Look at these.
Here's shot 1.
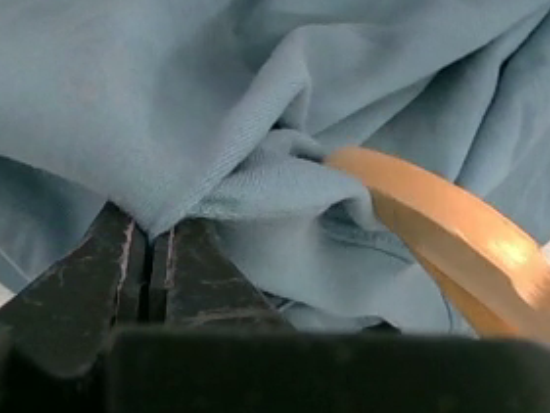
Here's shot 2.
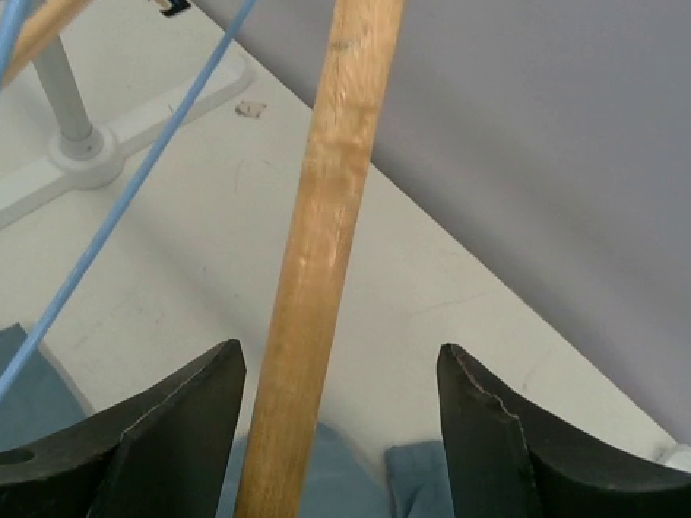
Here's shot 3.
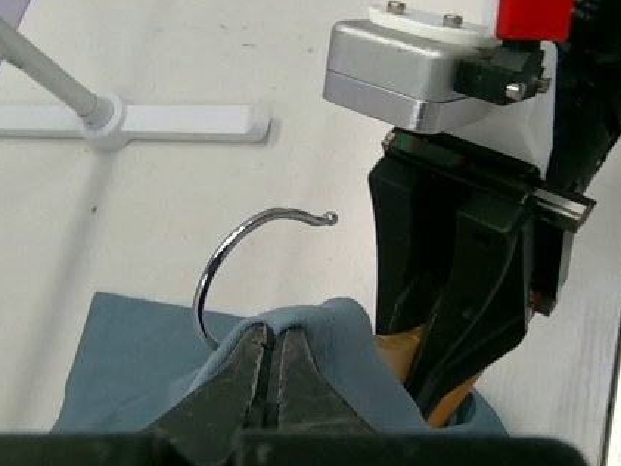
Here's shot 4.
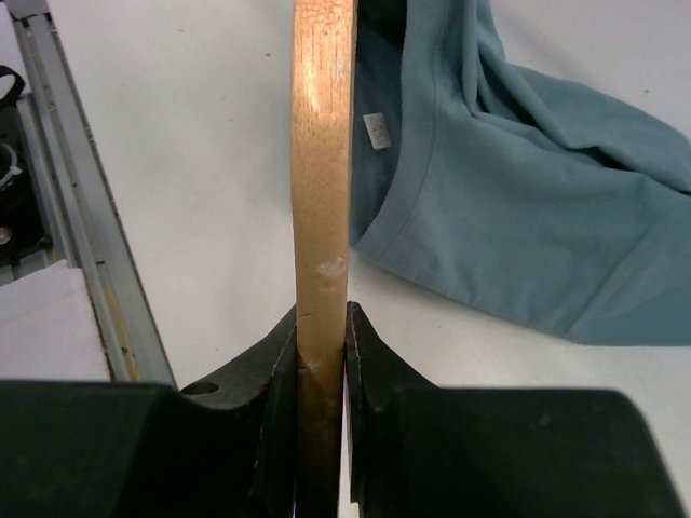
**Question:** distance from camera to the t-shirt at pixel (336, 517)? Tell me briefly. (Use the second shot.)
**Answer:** Roughly 0.376 m.

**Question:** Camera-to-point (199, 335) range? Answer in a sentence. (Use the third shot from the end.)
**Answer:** It's 0.471 m away.

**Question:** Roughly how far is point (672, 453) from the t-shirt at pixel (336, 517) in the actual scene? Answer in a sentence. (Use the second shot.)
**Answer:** It's about 0.293 m.

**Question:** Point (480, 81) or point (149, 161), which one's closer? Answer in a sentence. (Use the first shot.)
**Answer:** Point (149, 161) is in front.

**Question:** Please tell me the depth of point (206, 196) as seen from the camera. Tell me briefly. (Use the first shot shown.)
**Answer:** 0.136 m, roughly.

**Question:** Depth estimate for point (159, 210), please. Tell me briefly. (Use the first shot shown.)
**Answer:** 0.123 m.

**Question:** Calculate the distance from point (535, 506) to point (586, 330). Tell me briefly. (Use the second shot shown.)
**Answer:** Roughly 0.488 m.

